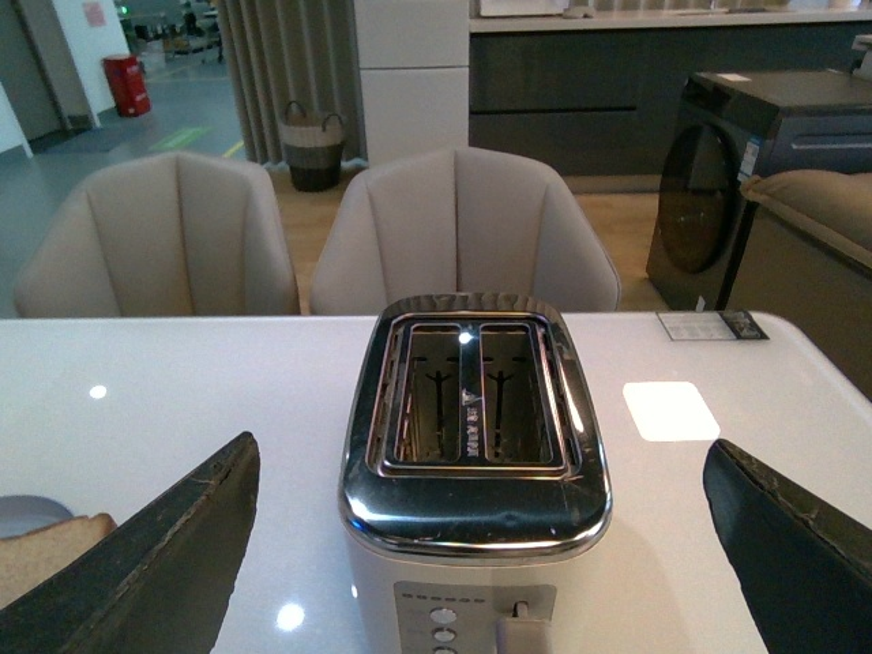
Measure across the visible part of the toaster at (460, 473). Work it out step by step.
Real size ≈ 14.4 cm
Endpoints: (341, 473), (606, 473)
Size in the image = 606 - 341 = 265 px
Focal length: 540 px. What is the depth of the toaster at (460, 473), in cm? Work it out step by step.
Depth = focal length * real size / size in the image = 540 * 14.4 / 265 = 29.3 cm
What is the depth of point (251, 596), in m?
0.43
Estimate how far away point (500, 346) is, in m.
0.42
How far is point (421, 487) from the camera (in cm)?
28.2
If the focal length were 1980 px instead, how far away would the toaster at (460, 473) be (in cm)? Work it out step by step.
Depth = focal length * real size / size in the image = 1980 * 14.4 / 265 = 107.6 cm
